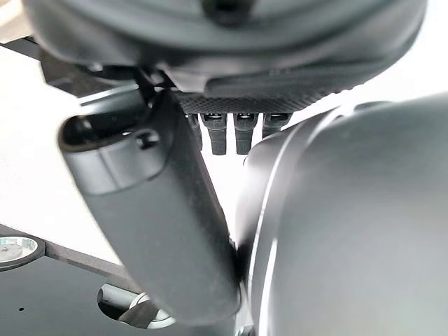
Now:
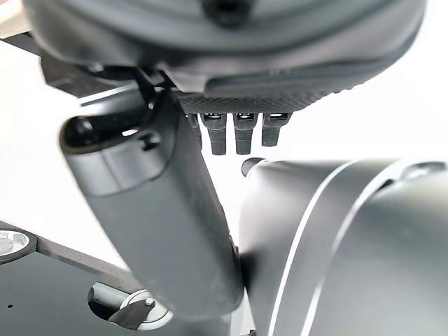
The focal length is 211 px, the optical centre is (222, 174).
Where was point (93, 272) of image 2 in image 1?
[101, 274]
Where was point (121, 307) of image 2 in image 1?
[130, 307]
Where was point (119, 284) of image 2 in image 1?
[127, 285]
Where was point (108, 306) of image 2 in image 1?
[118, 307]
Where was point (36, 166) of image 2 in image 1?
[41, 172]
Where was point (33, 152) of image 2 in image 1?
[38, 158]
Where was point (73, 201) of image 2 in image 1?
[79, 205]
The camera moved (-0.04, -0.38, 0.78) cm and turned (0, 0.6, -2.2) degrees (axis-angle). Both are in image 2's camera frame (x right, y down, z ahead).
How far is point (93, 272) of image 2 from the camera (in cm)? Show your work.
Match in image 1: (101, 274)
Lens distortion: small
Without the rotation = (101, 274) rotated by (0, -0.6, 2.2) degrees = (94, 270)
Disparity in y = 270 − 272 = -2 px, too small to triangulate
Estimated depth ≈ 60.6 cm
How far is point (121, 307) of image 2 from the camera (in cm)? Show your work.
Match in image 1: (130, 307)
Lens distortion: small
Without the rotation = (130, 307) rotated by (0, -0.6, 2.2) degrees = (122, 304)
Disparity in y = 304 − 307 = -3 px, too small to triangulate
Estimated depth ≈ 52.6 cm
